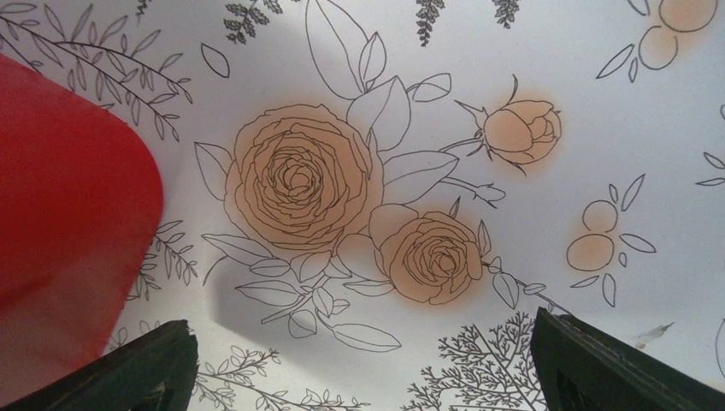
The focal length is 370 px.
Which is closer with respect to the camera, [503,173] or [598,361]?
[598,361]

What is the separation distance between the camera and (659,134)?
0.09m

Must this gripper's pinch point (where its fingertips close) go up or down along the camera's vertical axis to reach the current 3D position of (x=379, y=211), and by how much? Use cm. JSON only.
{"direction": "up", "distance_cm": 3.3}

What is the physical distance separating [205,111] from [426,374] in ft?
0.32

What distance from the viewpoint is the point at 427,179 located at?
9.5 cm

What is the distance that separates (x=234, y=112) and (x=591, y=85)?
0.09m

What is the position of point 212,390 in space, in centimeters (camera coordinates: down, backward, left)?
(5.7, -11.3, 4.7)

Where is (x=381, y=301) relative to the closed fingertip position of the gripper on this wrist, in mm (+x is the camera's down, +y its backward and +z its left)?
(-8, -9, -3)

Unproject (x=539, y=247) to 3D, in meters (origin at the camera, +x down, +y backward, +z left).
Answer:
(0.010, -0.099, -0.047)

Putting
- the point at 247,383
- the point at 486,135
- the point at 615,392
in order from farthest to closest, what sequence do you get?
the point at 247,383, the point at 486,135, the point at 615,392

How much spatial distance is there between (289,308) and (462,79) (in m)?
0.08

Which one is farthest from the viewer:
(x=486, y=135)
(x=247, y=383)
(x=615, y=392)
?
(x=247, y=383)

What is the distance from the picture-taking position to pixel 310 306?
0.10 metres

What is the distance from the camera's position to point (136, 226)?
97mm

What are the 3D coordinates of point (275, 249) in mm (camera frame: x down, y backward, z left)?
(11, -101, 24)

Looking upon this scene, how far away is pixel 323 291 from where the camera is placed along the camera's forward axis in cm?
10.4

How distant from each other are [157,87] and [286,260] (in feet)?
0.18

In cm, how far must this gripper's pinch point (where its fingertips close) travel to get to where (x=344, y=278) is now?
1.8

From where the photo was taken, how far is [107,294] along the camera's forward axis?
0.334 feet

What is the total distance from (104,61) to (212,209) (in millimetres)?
44

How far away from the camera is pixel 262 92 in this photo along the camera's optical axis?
9.0 cm

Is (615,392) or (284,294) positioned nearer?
(615,392)

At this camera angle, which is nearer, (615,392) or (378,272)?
(615,392)

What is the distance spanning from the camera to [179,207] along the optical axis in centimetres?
9.8

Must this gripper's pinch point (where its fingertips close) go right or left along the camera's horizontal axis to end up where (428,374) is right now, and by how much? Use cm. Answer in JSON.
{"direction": "right", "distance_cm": 1.8}

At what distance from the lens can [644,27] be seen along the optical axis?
0.09 m
